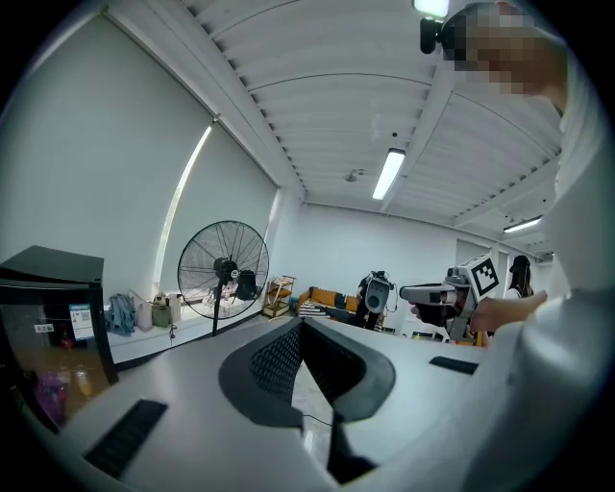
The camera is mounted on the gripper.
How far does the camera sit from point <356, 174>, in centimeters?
238.1
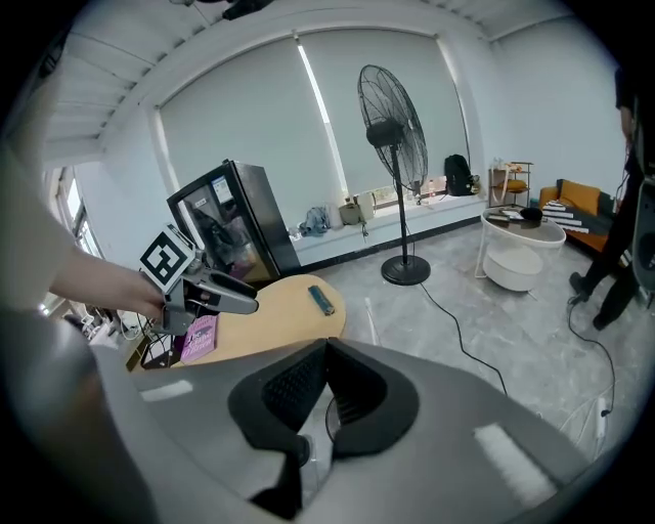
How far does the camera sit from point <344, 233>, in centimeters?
148.9
